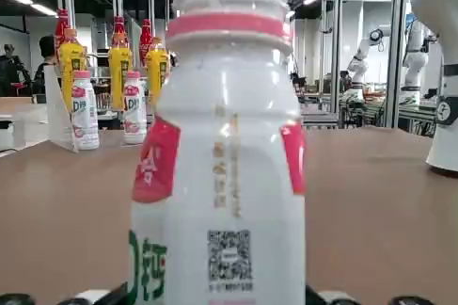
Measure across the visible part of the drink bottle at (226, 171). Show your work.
Real span ≈ 4.9 cm
Endpoints: (135, 171), (304, 171)
Span in the image = 304 - 135 = 169 px
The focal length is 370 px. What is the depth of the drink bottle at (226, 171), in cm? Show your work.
Distance from the camera = focal length · real span / span in the image = 370 · 4.9 / 169 = 10.7 cm
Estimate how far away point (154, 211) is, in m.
0.10
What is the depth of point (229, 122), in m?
0.10
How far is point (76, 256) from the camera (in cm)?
36.7
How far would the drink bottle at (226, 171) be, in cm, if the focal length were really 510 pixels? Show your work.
Distance from the camera = focal length · real span / span in the image = 510 · 4.9 / 169 = 14.8 cm
